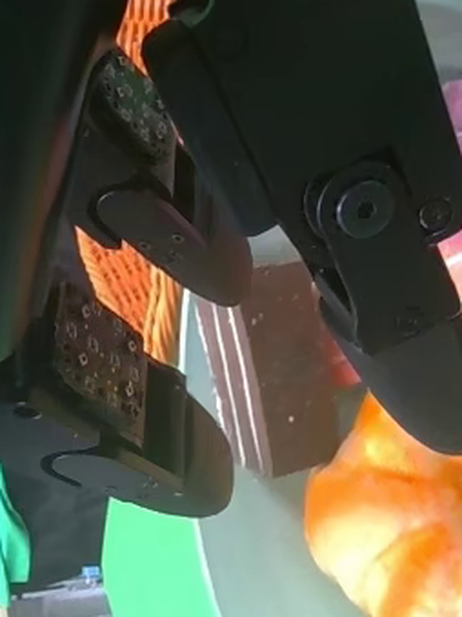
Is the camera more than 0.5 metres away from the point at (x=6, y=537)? Yes.
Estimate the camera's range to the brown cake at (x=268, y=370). About 0.217 metres.
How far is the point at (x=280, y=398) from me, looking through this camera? About 0.219 metres.
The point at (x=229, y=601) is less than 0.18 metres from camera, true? No.
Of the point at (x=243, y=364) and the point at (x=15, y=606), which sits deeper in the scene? The point at (x=15, y=606).
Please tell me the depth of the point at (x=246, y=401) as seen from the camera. About 0.222 metres.
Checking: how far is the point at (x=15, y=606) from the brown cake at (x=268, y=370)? About 2.392 metres.
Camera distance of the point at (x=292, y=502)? About 0.253 metres.
